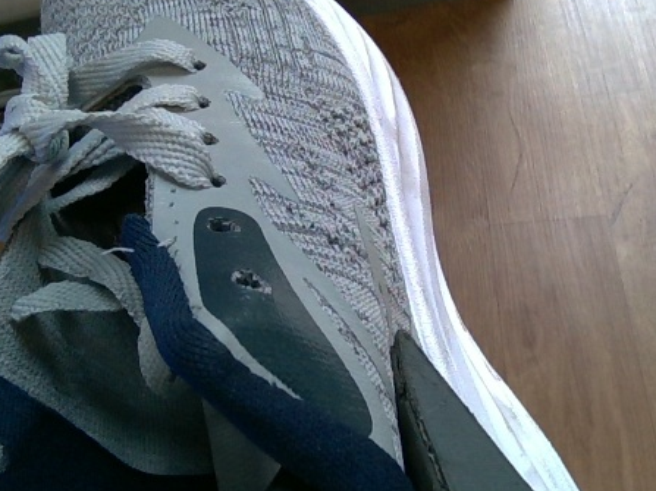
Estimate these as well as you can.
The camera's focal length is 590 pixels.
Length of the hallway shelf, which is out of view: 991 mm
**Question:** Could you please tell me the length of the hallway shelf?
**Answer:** 991 mm

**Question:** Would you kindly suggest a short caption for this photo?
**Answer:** Close-up of a laced grey sneaker

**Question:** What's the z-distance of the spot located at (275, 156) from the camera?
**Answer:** Its depth is about 0.105m.

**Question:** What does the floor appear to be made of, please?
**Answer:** It appears to be made of wood or a wood-look laminate.

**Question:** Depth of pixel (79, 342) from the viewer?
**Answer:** Estimated at 0.102m.

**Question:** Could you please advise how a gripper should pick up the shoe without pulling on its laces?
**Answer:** Grip it firmly but gently by the side or heel, keeping the jaws clear of the laces.

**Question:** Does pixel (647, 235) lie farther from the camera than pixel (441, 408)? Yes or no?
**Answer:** yes

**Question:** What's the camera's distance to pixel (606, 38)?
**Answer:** It's about 0.647m away.

